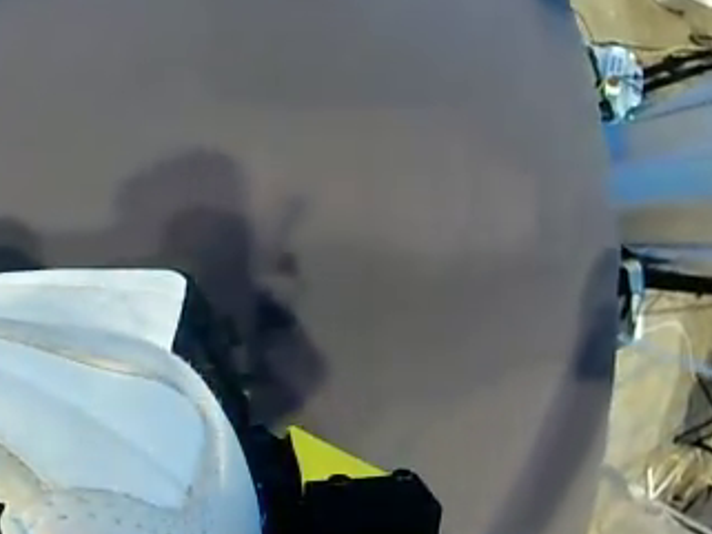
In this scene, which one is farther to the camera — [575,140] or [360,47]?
[575,140]

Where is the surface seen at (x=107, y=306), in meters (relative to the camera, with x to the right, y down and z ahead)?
(-0.060, 0.010, 0.103)

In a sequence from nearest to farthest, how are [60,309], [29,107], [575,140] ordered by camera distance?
[60,309]
[29,107]
[575,140]

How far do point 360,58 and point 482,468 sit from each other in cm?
41.2

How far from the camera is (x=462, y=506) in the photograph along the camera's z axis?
0.443 m

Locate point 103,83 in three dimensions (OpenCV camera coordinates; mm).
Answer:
(-197, -151, 317)

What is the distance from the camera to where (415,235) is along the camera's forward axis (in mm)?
405

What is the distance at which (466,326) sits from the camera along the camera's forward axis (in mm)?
426

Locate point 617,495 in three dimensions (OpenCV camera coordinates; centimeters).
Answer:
(119.7, 96.1, 163.8)

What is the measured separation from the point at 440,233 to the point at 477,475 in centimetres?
25.0

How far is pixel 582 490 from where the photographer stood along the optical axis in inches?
19.81

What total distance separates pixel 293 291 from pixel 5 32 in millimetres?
344

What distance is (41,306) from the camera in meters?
0.096

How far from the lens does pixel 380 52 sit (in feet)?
1.278

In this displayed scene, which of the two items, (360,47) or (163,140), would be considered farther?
(360,47)

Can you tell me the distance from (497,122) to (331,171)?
0.589 feet

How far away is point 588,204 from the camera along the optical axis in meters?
0.472

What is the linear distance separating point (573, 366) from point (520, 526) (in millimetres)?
195

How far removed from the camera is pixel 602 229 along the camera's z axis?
1.574 ft

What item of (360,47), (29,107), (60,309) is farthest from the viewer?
(360,47)

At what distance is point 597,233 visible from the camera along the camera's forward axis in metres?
0.478

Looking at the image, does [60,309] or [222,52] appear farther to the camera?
[222,52]

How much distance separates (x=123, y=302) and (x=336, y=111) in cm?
30.8
